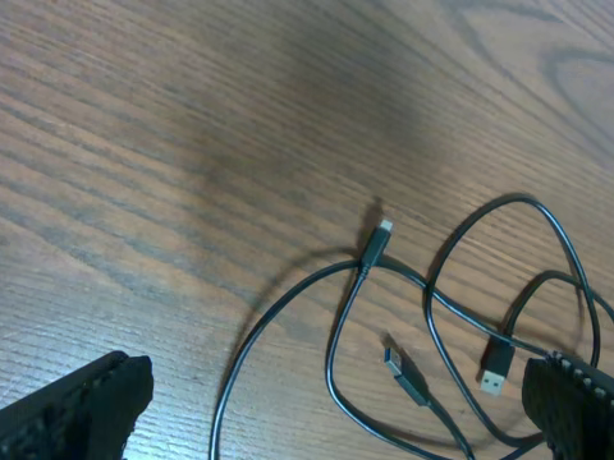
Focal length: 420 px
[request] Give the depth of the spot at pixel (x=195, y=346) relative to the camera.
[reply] approx. 22.4 cm
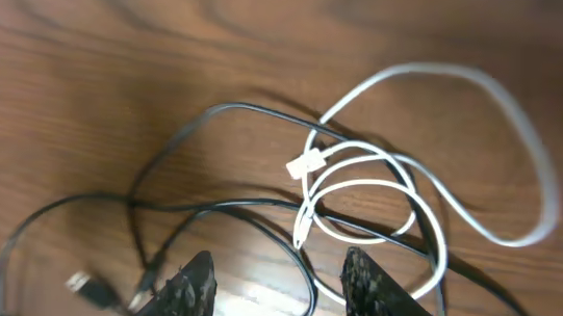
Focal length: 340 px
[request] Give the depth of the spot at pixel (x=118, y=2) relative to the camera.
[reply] approx. 29.9 cm
